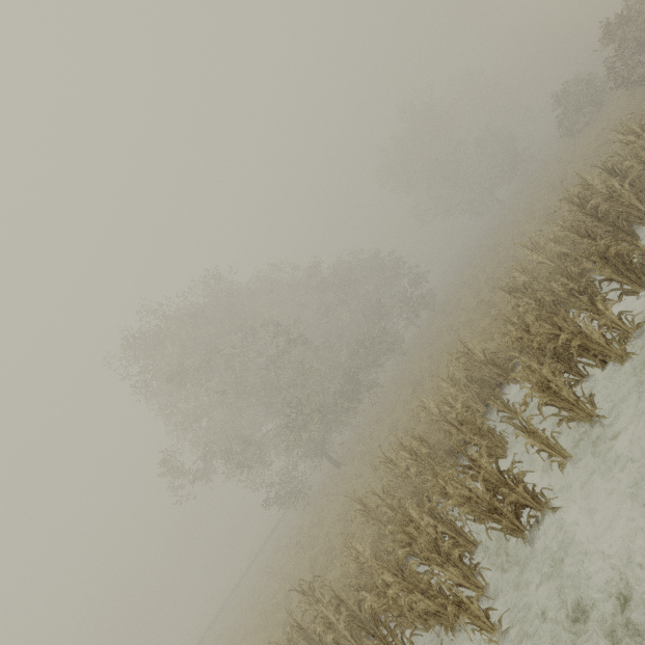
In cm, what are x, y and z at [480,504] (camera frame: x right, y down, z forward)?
(281, 324, 590)

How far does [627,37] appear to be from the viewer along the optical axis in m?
16.9

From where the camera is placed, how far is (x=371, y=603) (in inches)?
239

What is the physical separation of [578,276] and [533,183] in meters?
30.4

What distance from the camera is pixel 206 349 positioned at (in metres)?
19.0

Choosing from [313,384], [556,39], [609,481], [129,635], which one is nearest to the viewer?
[609,481]

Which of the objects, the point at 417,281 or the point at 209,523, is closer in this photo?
the point at 417,281

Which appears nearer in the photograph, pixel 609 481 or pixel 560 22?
pixel 609 481

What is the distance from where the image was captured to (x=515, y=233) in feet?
75.5

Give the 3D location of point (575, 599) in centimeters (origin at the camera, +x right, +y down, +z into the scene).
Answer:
(360, 394, 470)

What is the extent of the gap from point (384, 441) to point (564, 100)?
2774cm

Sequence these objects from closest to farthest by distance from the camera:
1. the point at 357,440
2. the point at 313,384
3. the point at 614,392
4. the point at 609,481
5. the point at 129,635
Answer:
the point at 609,481
the point at 614,392
the point at 357,440
the point at 313,384
the point at 129,635

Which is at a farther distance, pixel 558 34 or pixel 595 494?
pixel 558 34

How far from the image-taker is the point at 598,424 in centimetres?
594

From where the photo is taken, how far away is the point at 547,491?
6.28m

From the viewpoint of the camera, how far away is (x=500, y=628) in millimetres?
5020

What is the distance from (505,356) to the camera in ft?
35.4
